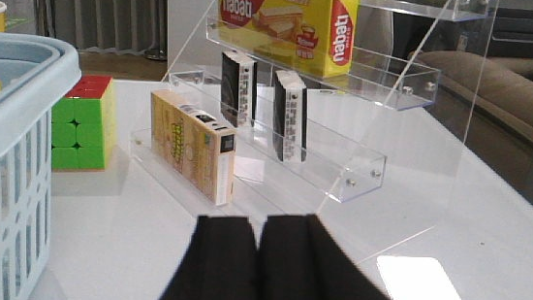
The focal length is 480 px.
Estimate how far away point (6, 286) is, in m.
0.310
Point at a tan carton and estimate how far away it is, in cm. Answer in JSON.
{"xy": [194, 144], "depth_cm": 51.4}
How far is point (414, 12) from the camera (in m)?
0.439
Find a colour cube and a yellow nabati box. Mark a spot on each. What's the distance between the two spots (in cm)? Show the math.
Colour cube: pixel (83, 123), depth ≈ 54.5 cm
Yellow nabati box: pixel (287, 16), depth ≈ 49.6 cm
Gap in the image plane ≈ 25.3 cm
Depth gap = 54.5 - 49.6 = 4.9 cm
Straight-line distance = √(gap in the image plane² + depth gap²) = √(25.3² + 4.9²) = 25.8 cm
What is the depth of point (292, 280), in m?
0.091
